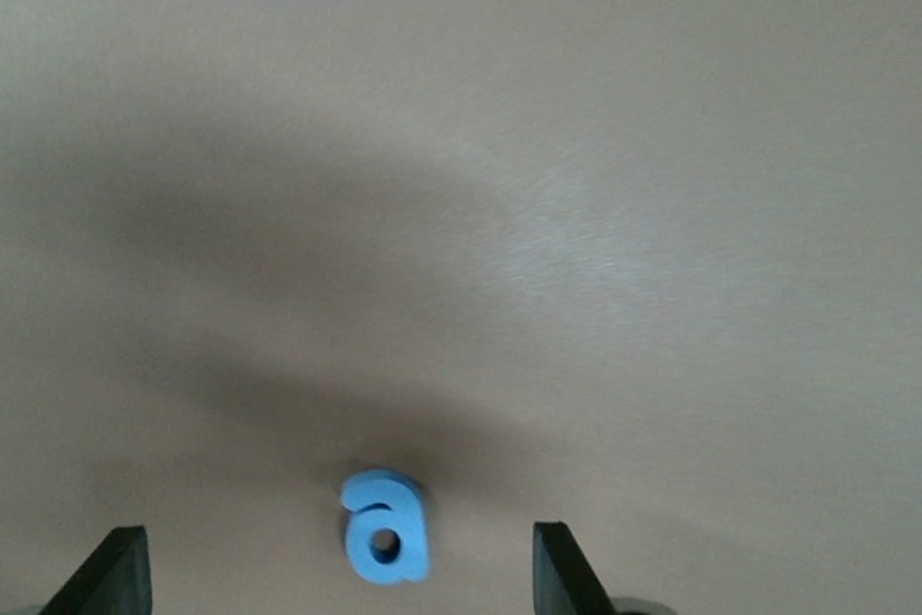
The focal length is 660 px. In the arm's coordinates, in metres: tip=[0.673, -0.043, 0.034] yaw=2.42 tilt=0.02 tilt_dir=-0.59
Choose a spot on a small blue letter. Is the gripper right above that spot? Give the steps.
Small blue letter: at (384, 500)
Spot straight below the gripper: (349, 485)
Error right in the image: about 0.010 m
Error up in the image: about -0.004 m
Image right, in the arm's axes = (cos(yaw), sin(yaw)) = (cos(2.42), sin(2.42)) = (-0.751, 0.661)
Image up, in the arm's axes = (-sin(yaw), cos(yaw)) = (-0.661, -0.751)
Move = error right * image right + error up * image up = 0.010 * (-0.751, 0.661) + (-0.004) * (-0.661, -0.751) = (-0.005, 0.010) m
Target = tip + move = (0.673, -0.043) + (-0.005, 0.010) = (0.668, -0.033) m
Length of the move = sqrt((-0.005)^2 + 0.010^2) = 0.011 m
Lined up (within 0.02 m)? 0.011 < 0.02, so yes
